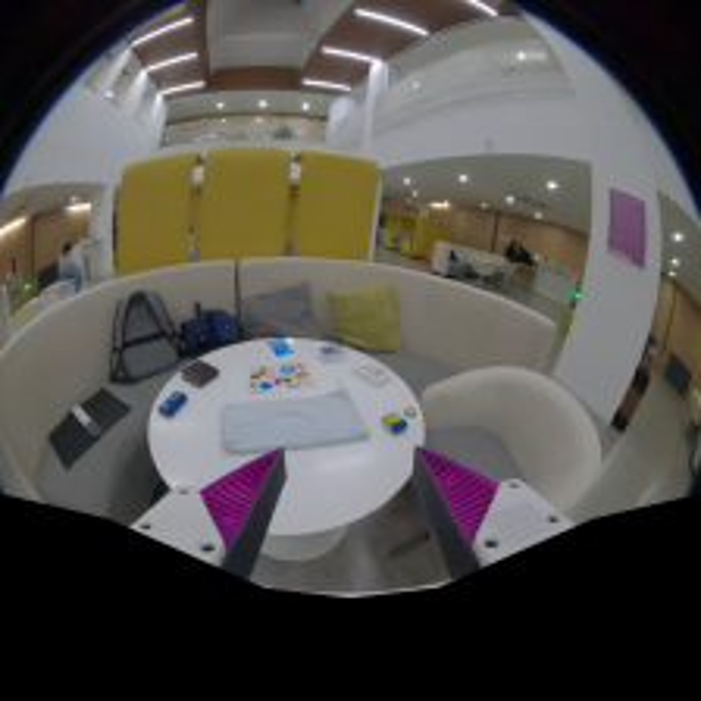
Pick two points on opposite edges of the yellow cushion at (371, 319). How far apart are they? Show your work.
Actual size ≈ 40.4 cm
Edges: (333, 319), (399, 319)
Size in pixels = 399 - 333 = 66 px
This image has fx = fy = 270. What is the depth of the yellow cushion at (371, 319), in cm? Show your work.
Distance from the camera = focal length * actual size / size in pixels = 270 * 40.4 / 66 = 165.3 cm
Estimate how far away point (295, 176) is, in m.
1.53
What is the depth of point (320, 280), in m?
1.68
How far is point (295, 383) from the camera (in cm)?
86.0
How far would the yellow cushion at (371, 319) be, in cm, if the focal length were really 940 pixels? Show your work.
Distance from the camera = focal length * actual size / size in pixels = 940 * 40.4 / 66 = 575.4 cm
